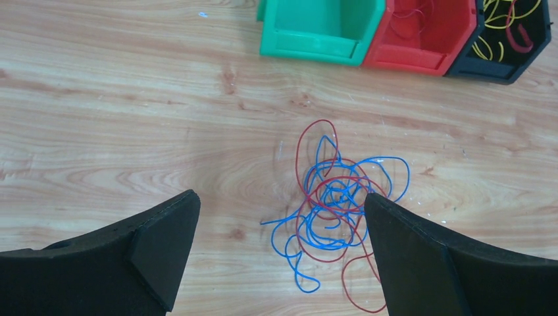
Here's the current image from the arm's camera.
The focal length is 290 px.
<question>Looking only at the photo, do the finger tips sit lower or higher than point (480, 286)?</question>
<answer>Higher</answer>
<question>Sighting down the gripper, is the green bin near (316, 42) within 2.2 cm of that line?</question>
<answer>No</answer>
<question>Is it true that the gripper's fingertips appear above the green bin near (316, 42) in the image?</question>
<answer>No</answer>
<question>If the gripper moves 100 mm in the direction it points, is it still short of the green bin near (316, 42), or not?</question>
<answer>Yes</answer>
